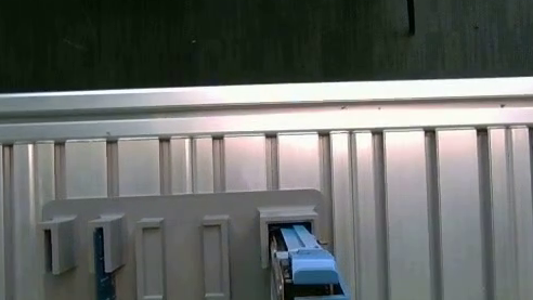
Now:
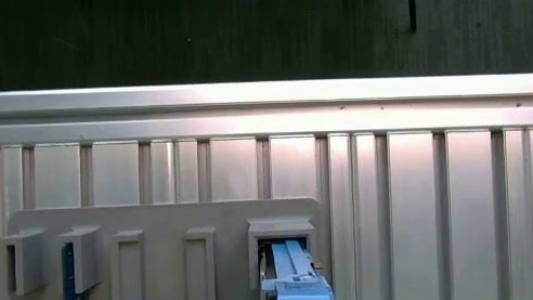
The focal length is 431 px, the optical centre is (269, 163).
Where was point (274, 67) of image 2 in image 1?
[276, 68]
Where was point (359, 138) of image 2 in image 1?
[358, 135]
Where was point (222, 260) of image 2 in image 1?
[235, 244]
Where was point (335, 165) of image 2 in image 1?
[336, 159]
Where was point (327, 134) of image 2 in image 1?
[329, 132]
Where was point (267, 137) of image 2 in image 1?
[275, 134]
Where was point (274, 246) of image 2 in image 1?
[283, 229]
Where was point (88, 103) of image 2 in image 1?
[114, 103]
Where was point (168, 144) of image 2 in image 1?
[186, 140]
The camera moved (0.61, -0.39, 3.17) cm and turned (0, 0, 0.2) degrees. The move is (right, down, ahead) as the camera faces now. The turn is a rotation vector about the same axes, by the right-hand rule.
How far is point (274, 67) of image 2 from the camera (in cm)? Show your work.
Same point in image 1: (276, 68)
Lens distortion: small
Without the rotation = (276, 68) rotated by (0, 0, -0.2) degrees = (276, 68)
Disparity in x = 276 - 274 = 2 px, too small to triangulate
Depth by eye ≈ 110.7 cm
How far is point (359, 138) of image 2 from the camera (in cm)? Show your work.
Same point in image 1: (358, 135)
Lens distortion: small
Without the rotation = (358, 135) rotated by (0, 0, -0.2) degrees = (358, 135)
Disparity in y = 135 - 138 = -3 px, too small to triangulate
Depth by eye ≈ 28.9 cm
